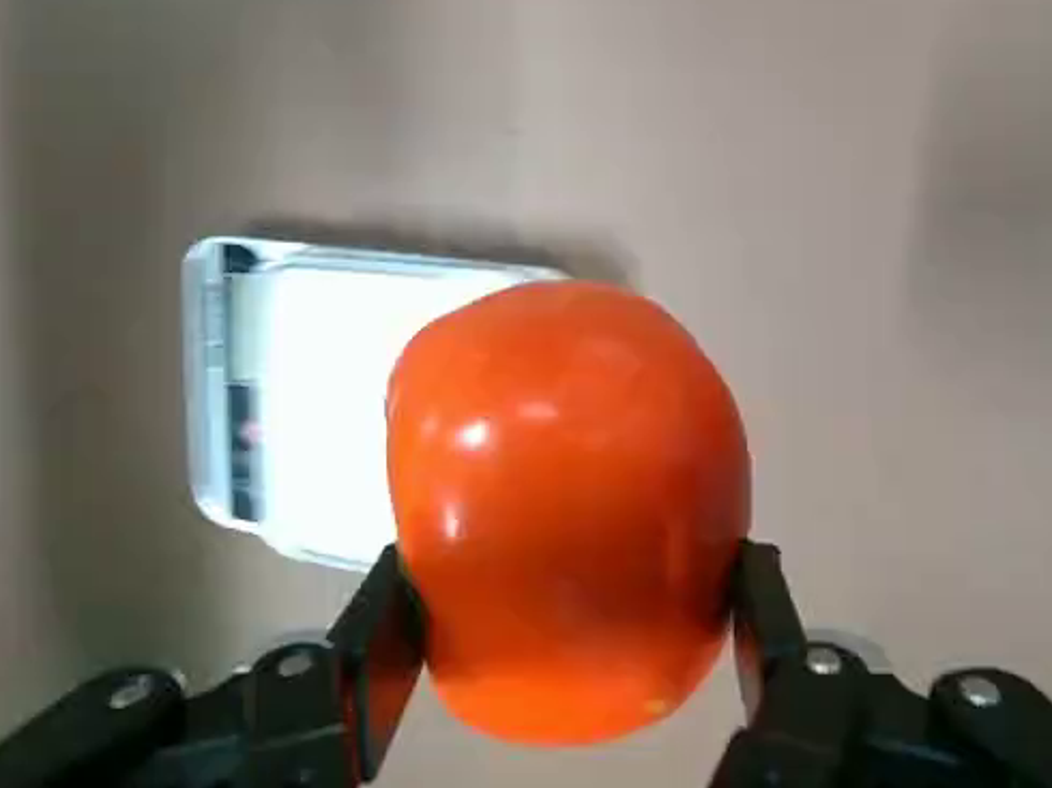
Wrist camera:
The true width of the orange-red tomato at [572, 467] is 60 millimeters.
